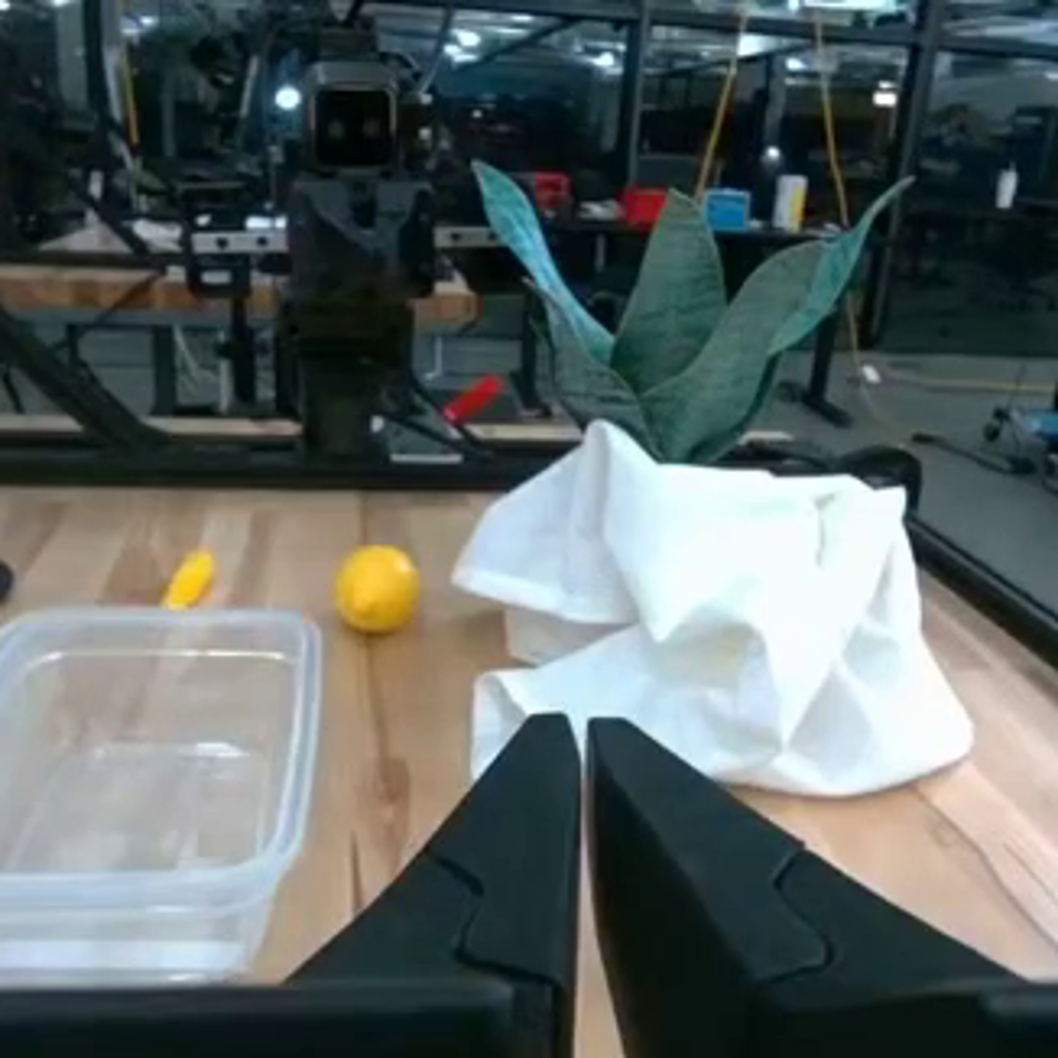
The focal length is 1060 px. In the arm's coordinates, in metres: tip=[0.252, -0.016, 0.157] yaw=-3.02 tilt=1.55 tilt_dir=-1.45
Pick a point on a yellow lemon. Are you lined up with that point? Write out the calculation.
Yellow lemon: at (374, 579)
Going straight down, the gripper lands: below the picture
Error right in the picture ≈ -0.068 m
Error up in the picture ≈ 0.382 m
Picture right, in the arm's axes = (cos(yaw), sin(yaw)) = (cos(-3.02), sin(-3.02)) = (-0.993, -0.121)
Picture up, in the arm's axes = (-sin(yaw), cos(yaw)) = (0.121, -0.993)
Move = error right × picture right + error up × picture up = -0.068 × (-0.993, -0.121) + 0.382 × (0.121, -0.993) = (0.114, -0.371) m
Target = tip + move = (0.252, -0.016) + (0.114, -0.371) = (0.366, -0.387) m
Length of the move = √(0.114² + (-0.371)²) = 0.388 m
Lined up (within 0.02 m)? 0.388 ≥ 0.02, so no
